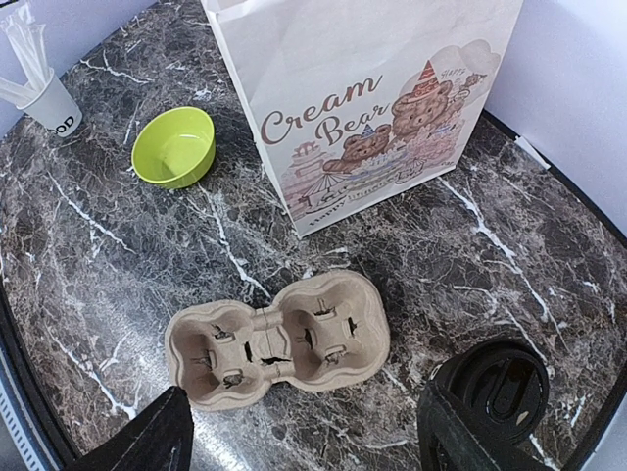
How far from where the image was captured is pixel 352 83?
18.9 centimetres

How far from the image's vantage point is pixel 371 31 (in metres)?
0.157

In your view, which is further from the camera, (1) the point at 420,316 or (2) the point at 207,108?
(2) the point at 207,108

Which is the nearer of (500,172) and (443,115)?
(443,115)

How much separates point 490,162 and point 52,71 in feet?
2.194

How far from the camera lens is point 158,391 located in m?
0.326

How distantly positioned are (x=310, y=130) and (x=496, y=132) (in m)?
0.323

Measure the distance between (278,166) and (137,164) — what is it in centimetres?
23.8

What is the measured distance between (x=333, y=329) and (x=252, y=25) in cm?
28.2

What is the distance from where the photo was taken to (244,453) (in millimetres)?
297

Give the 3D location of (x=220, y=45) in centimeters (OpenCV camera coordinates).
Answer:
(-4.1, -9.2, 14.2)

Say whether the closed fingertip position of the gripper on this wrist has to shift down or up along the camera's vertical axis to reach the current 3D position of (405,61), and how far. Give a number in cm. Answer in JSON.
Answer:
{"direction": "up", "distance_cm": 16.2}

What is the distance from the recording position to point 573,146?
13.22 inches

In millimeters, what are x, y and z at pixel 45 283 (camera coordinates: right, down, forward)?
(-379, 68, 387)

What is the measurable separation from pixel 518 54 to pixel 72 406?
0.718 meters

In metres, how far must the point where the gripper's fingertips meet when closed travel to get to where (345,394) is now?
0.245

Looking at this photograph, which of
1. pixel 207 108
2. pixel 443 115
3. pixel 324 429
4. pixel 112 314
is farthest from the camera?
pixel 207 108

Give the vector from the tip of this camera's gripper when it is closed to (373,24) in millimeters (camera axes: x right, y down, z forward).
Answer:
(37, -165, 59)

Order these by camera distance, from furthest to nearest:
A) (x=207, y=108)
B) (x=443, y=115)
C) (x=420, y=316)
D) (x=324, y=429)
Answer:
(x=207, y=108) > (x=420, y=316) > (x=324, y=429) > (x=443, y=115)

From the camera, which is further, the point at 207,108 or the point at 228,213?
the point at 207,108

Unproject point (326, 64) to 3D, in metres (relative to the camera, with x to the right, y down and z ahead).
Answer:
(0.012, -0.095, 0.168)

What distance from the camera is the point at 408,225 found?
0.363m

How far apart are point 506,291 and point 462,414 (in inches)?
12.32

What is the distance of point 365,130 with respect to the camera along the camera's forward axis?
0.237 metres

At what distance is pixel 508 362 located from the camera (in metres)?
0.194

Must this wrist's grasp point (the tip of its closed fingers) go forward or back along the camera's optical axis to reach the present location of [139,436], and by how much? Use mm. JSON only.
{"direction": "back", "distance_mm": 30}

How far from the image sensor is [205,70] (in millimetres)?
485
